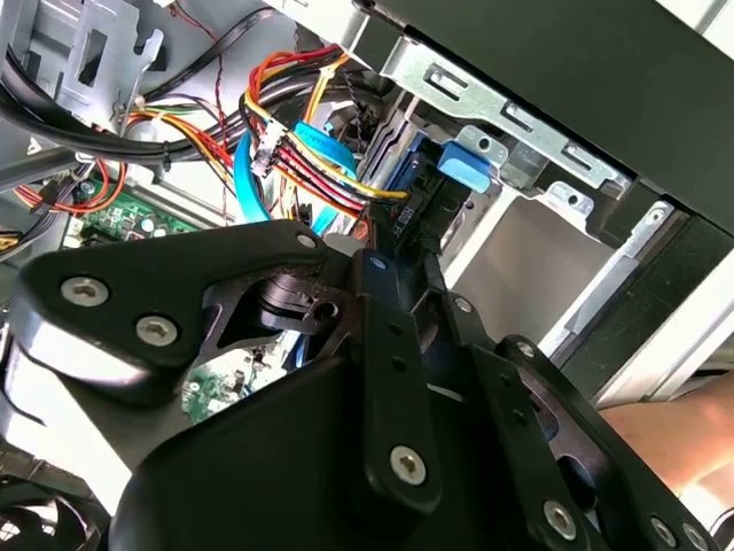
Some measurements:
Between the spot at pixel (54, 24) and the spot at pixel (76, 309), the one that comes first in depth is the spot at pixel (76, 309).
As far as I can tell, the spot at pixel (231, 102) is 28.4 centimeters from the camera.
In terms of distance to the camera, between the spot at pixel (47, 84) and the spot at pixel (311, 257) the larger belongs to the spot at pixel (47, 84).
The distance between the lens and the spot at pixel (629, 276) is 15.1 centimeters.
The depth of the spot at pixel (31, 119) is 18.6 centimeters.
Going straight from the spot at pixel (31, 119) to the spot at pixel (629, 276) covers 23.8 centimeters.
The distance from the spot at pixel (47, 84) to the spot at pixel (311, 257) is 27.1 centimeters.
